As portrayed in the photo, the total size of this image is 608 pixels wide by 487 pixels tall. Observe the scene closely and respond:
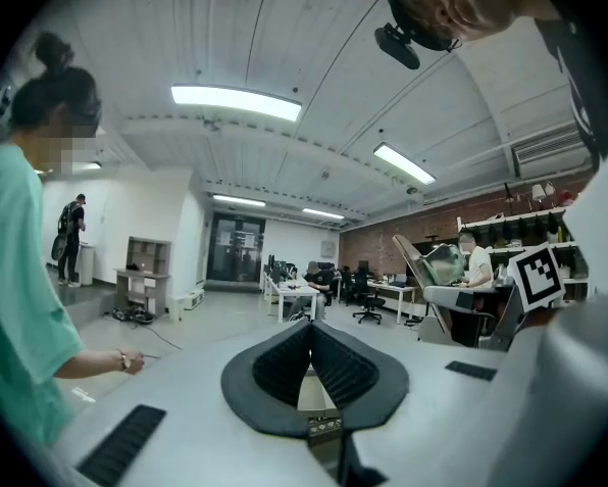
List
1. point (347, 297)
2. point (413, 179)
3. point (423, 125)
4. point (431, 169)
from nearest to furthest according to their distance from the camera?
1. point (423, 125)
2. point (431, 169)
3. point (413, 179)
4. point (347, 297)

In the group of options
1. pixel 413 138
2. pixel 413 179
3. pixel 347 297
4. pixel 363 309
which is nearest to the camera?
pixel 413 138

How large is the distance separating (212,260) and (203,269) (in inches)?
15.67

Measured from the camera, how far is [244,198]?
358.9 cm

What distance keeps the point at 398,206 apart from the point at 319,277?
3098mm

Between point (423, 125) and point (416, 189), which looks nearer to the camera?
point (423, 125)

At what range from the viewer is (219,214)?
4.783 metres

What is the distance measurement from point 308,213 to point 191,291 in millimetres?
3822

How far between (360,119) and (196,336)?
3627 mm

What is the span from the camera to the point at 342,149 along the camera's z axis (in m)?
2.137

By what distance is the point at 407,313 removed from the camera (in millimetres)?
3051

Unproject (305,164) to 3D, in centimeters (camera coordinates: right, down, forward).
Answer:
(2.1, -143.8, 263.9)

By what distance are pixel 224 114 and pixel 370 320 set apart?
4.352 metres

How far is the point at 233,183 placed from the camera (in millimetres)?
3456

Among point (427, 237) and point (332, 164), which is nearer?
point (332, 164)

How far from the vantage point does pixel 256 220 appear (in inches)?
201.75

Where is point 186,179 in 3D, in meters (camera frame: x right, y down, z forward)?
(-2.370, -1.287, 2.553)

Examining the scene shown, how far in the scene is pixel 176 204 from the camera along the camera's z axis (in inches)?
97.05

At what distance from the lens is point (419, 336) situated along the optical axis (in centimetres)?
109.5

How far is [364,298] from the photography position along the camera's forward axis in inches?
119.70

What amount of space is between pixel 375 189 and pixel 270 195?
261.6 centimetres

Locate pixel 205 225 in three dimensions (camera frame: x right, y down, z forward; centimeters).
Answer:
(-305.7, -57.0, 434.1)

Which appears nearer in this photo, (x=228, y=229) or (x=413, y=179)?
(x=413, y=179)
